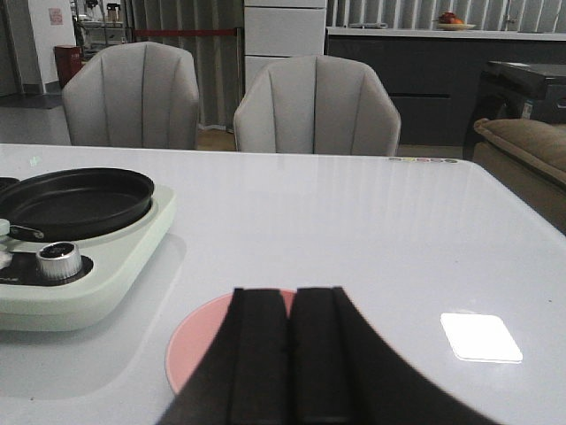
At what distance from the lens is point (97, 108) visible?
1.581 metres

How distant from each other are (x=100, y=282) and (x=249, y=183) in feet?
1.352

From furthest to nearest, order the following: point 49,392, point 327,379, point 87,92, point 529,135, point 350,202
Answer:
1. point 87,92
2. point 529,135
3. point 350,202
4. point 49,392
5. point 327,379

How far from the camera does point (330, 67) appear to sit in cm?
132.8

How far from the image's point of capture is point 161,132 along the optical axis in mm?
1609

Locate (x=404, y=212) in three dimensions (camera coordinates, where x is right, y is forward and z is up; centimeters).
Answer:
(18.7, 65.9, -1.5)

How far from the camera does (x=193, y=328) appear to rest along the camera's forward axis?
0.321m

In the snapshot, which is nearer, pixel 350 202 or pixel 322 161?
pixel 350 202

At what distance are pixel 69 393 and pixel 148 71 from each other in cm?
143.9

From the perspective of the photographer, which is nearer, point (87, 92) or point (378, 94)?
point (378, 94)

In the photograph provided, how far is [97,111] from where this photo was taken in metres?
1.583

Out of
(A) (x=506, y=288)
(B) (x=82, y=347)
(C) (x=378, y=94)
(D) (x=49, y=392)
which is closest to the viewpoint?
(D) (x=49, y=392)

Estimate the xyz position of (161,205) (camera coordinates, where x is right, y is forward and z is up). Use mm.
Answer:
(-139, 507, -4)

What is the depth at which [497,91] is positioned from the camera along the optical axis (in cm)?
197.3

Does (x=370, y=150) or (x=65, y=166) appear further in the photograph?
(x=370, y=150)

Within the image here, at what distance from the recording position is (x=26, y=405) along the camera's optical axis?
1.049 ft

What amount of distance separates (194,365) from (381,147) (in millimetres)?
1038

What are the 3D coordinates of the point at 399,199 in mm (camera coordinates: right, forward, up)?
(191, 703, 4)

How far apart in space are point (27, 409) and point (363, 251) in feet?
1.237

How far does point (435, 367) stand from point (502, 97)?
6.048 ft

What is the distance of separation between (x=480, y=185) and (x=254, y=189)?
0.398 metres

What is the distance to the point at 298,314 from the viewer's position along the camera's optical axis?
10.4cm

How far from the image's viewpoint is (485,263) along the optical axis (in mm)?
523
